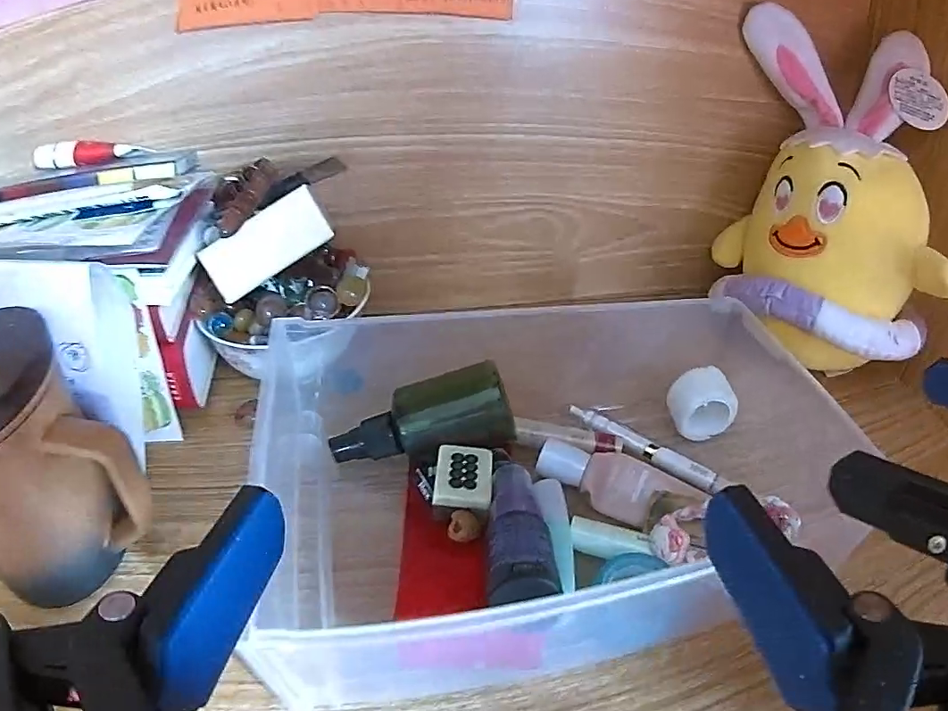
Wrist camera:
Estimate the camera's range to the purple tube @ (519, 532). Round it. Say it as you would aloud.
nineteen centimetres
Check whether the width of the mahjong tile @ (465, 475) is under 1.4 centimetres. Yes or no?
no
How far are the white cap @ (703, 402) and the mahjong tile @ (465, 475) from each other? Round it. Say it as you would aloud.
fourteen centimetres
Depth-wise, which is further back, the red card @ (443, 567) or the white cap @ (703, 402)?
the white cap
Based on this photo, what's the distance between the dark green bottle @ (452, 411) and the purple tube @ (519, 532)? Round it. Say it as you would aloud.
eight centimetres
